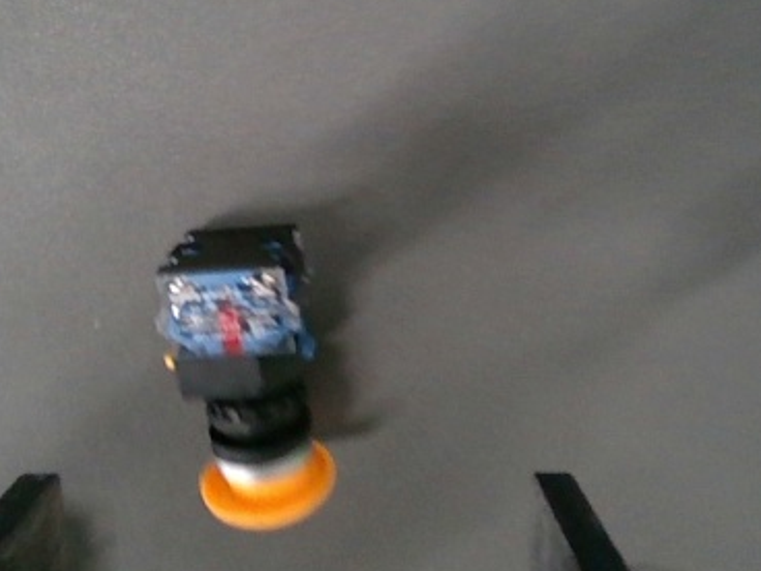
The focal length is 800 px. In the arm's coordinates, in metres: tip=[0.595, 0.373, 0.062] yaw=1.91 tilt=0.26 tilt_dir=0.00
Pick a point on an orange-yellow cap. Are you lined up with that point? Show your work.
Orange-yellow cap: at (267, 497)
Where the gripper would land: (309, 368)
Error right in the picture: about -0.012 m
Error up in the picture: about -0.038 m
Picture right, in the arm's axes = (cos(yaw), sin(yaw)) = (cos(1.91), sin(1.91)) = (-0.333, 0.943)
Picture up, in the arm's axes = (-sin(yaw), cos(yaw)) = (-0.943, -0.333)
Move = error right * picture right + error up * picture up = -0.012 * (-0.333, 0.943) + (-0.038) * (-0.943, -0.333) = (0.040, 0.001) m
Goal = tip + move = (0.595, 0.373) + (0.040, 0.001) = (0.635, 0.374) m
Distance to move = sqrt(0.040^2 + 0.001^2) = 0.040 m
Lined up (within 0.02 m)? 0.040 >= 0.02, so no
